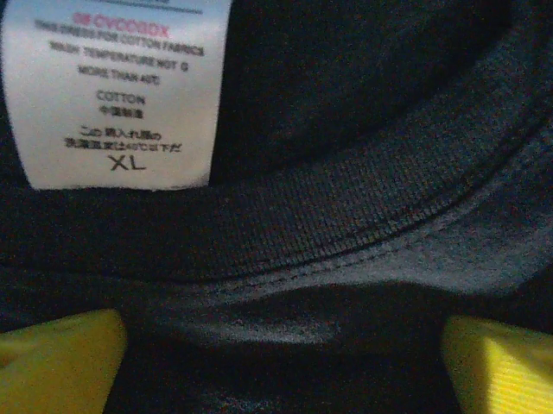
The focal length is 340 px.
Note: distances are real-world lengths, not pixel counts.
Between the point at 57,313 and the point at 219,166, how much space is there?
0.202ft

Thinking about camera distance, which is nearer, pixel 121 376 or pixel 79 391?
pixel 79 391

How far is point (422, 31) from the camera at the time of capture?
95 mm

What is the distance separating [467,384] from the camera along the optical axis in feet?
0.266

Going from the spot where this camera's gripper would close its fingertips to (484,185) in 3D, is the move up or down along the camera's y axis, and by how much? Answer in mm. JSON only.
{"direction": "up", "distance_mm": 39}

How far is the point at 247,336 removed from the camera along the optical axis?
94mm

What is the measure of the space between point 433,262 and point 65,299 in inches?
3.90

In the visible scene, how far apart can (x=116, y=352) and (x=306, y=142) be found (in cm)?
7.9

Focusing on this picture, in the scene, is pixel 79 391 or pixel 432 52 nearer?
pixel 79 391

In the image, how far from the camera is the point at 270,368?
0.098 m

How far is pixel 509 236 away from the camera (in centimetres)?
8.5

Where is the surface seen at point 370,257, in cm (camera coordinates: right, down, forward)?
(2.3, 1.2, 8.2)

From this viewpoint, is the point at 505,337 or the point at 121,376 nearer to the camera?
the point at 505,337

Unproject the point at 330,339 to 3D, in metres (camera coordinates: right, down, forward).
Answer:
(0.015, 0.038, 0.095)

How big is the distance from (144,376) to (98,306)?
0.079 ft

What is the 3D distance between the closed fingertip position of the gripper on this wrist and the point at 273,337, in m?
0.004

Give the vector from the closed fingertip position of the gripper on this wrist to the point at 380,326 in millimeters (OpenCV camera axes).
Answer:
(28, -1, 1)

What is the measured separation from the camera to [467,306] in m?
0.092

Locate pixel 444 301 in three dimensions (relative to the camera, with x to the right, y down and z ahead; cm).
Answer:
(4.6, 2.6, 9.1)

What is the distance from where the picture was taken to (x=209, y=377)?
9.7 centimetres

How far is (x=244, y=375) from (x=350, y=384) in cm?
3.0

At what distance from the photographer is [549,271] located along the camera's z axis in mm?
89

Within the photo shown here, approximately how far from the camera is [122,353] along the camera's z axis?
0.310ft

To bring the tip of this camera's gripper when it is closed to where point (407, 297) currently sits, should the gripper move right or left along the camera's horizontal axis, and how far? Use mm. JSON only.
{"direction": "right", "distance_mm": 34}
